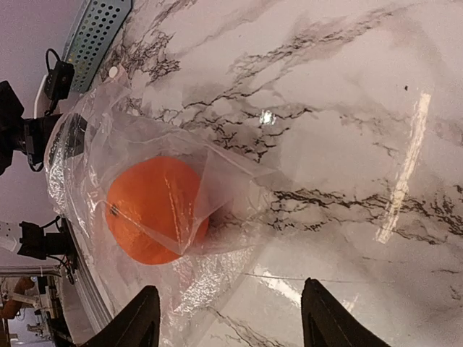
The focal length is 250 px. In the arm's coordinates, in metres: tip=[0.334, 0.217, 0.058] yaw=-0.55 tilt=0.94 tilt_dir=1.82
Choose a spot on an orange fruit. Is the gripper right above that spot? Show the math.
Orange fruit: at (152, 198)
Going straight down, the gripper lands at: (292, 271)
Error right in the image ~ -0.057 m
Error up in the image ~ 0.044 m
Image right, in the arm's axes = (cos(yaw), sin(yaw)) = (cos(-0.55), sin(-0.55)) = (0.853, -0.523)
Image up, in the arm's axes = (-sin(yaw), cos(yaw)) = (0.523, 0.853)
Move = error right * image right + error up * image up = -0.057 * (0.853, -0.523) + 0.044 * (0.523, 0.853) = (-0.026, 0.067) m
Goal = tip + move = (0.334, 0.217) + (-0.026, 0.067) = (0.308, 0.284) m
Distance to move = sqrt((-0.026)**2 + 0.067**2) = 0.072 m
Lined up (within 0.02 m)? 0.072 >= 0.02, so no
